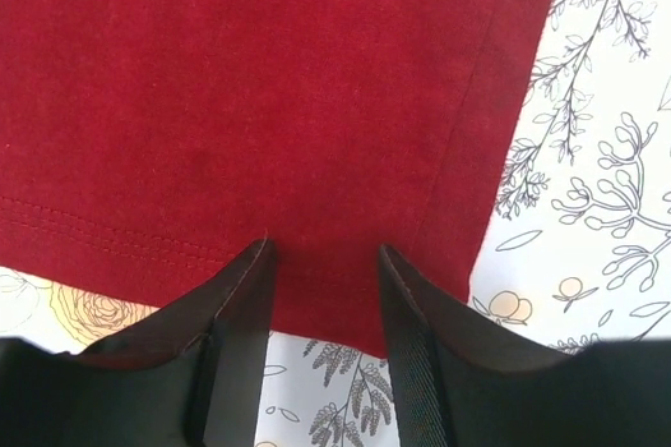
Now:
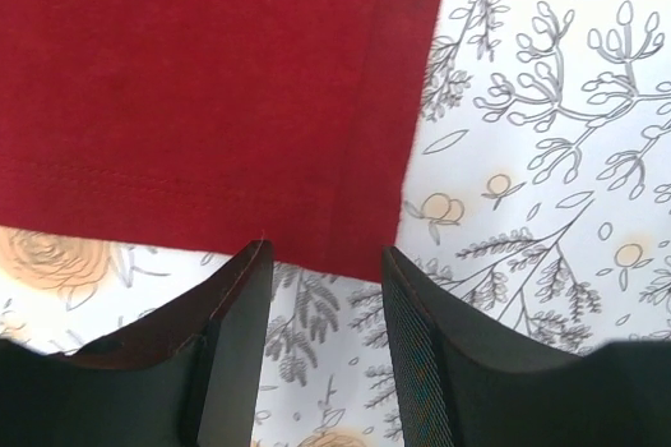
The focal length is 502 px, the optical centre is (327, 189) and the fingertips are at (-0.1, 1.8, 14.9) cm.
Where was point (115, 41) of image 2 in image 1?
[205, 119]
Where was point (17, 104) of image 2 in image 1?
[103, 170]
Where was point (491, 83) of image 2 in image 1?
[570, 187]
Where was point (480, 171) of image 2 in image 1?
[552, 272]
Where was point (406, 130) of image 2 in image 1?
[479, 223]
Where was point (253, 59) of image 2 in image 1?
[334, 144]
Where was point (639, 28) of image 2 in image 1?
out of view
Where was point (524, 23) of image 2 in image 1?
[607, 132]
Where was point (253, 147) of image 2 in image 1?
[324, 228]
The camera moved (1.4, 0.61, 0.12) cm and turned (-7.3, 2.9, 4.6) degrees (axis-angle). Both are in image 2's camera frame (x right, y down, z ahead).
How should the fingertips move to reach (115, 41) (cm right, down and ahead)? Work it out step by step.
Same point in image 1: (205, 119)
Lens distortion: small
With the camera's turn undone = (205, 119) rotated by (7.3, -2.9, -4.6) degrees = (166, 62)
Disparity in x = 166 - 115 = 51 px
Pixels from centre = 166 - 327 = -161 px
Depth = (focal length × move right - pixels from centre × move ahead) / disparity = (502 × 1.4 - (-161) × 0.12) / 51 = (702.8 - (-19.32)) / 51 = 722.12 / 51 = 14.2 cm
Right of the camera = (x - centre x) × depth / focal length = (115 - 327) × 14.2 / 502 = -6.0 cm
Down from the camera = (y - centre y) × depth / focal length = (41 - 189) × 14.2 / 502 = -4.2 cm
Offset = (right, down, depth) - fingertips = (-6.0, -4.2, 14.2) - (-0.1, 1.8, 14.9) = (-5.9, -6.0, -0.7) cm
Would closing now pinch that exact spot? no
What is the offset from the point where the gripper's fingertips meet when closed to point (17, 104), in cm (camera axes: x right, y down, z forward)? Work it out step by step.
Same point in image 1: (103, 170)
Lens distortion: small
With the camera's turn undone = (103, 170) rotated by (7.3, -2.9, -4.6) degrees = (66, 124)
Disparity in x = 66 - 17 = 49 px
Pixels from centre = 66 - 327 = -261 px
Depth = (focal length × move right - pixels from centre × move ahead) / disparity = (502 × 1.4 - (-261) × 0.12) / 49 = (702.8 - (-31.32)) / 49 = 734.12 / 49 = 15.0 cm
Right of the camera = (x - centre x) × depth / focal length = (17 - 327) × 15.0 / 502 = -9.3 cm
Down from the camera = (y - centre y) × depth / focal length = (104 - 189) × 15.0 / 502 = -2.5 cm
Offset = (right, down, depth) - fingertips = (-9.3, -2.5, 15.0) - (-0.1, 1.8, 14.9) = (-9.2, -4.3, 0.1) cm
Would closing now pinch that exact spot? no
